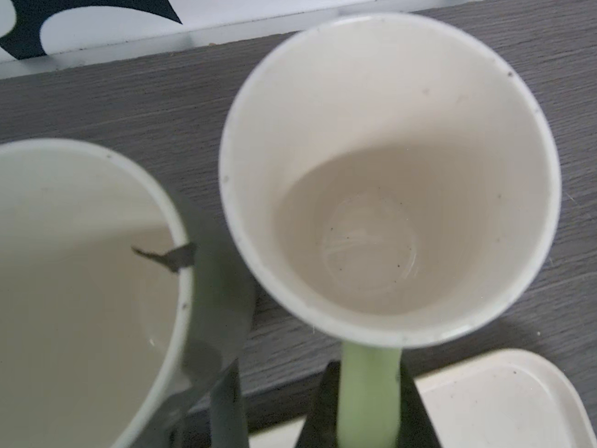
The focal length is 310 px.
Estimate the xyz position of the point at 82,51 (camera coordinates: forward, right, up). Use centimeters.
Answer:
(25.2, -15.0, 11.7)

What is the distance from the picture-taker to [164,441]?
0.307 ft

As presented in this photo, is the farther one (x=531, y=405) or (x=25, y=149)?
(x=531, y=405)

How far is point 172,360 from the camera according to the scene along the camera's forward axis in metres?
0.081

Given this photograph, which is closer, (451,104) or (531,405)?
(451,104)

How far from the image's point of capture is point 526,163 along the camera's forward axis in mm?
68

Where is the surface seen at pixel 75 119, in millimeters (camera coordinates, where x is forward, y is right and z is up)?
(228, -138, 64)

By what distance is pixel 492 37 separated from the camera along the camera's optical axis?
0.684 ft

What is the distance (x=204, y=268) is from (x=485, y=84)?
0.088 metres

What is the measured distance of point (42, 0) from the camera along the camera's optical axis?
23.0 centimetres

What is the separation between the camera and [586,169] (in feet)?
0.572

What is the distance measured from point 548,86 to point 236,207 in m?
0.250

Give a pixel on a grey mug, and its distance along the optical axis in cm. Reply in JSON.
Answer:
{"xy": [31, 251], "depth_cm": 11.8}

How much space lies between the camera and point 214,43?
24.1cm

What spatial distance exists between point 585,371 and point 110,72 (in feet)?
1.135

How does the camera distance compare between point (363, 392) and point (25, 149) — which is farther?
point (25, 149)

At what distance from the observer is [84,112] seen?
0.750ft

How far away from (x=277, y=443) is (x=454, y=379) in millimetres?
95

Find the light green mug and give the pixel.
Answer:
(389, 132)
